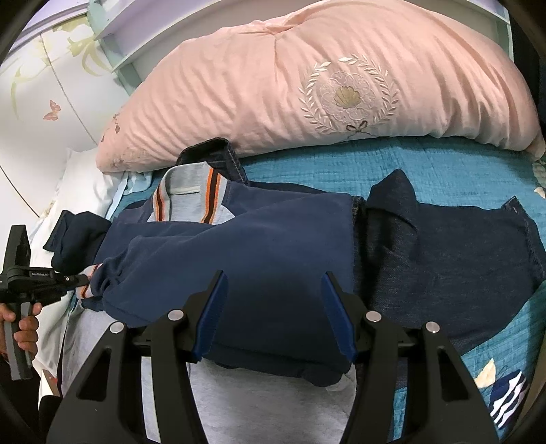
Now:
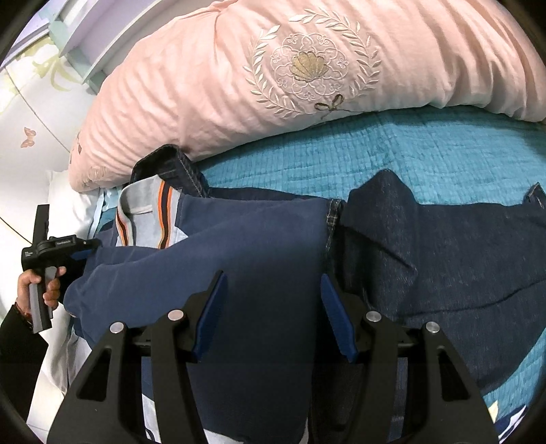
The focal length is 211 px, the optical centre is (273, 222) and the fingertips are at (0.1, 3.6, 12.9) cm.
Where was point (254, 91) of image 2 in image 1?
[303, 108]
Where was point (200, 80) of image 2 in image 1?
[261, 91]
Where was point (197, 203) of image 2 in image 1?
[243, 189]
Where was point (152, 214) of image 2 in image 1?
[198, 194]
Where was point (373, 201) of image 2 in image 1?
[390, 192]
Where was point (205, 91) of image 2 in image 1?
[263, 100]
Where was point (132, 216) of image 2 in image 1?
[171, 195]
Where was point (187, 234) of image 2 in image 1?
[233, 213]
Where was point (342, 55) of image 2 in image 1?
[372, 93]
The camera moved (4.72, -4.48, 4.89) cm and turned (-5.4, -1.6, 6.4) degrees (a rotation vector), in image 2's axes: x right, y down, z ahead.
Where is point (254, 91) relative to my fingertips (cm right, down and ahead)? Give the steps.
Same point in image 1: (303, 108)
Lens distortion: too large to triangulate
Estimated depth ~ 17.9 cm
Right of the camera ~ -1.9 cm
Down from the camera ~ -13.0 cm
Offset = (right, down, depth) - fingertips = (-1.9, -13.0, 17.9) - (0.1, 3.6, 12.9) = (-2.0, -16.6, 5.0) cm
If I closed now, would that point be between the fingertips? no
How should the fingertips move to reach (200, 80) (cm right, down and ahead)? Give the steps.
Same point in image 1: (261, 91)
Lens distortion: too large to triangulate
Estimated depth ~ 17.6 cm
Right of the camera ~ -7.7 cm
Down from the camera ~ -15.1 cm
Offset = (right, down, depth) - fingertips = (-7.7, -15.1, 17.6) - (0.1, 3.6, 12.9) = (-7.8, -18.7, 4.7) cm
If I closed now, would that point be between the fingertips? no
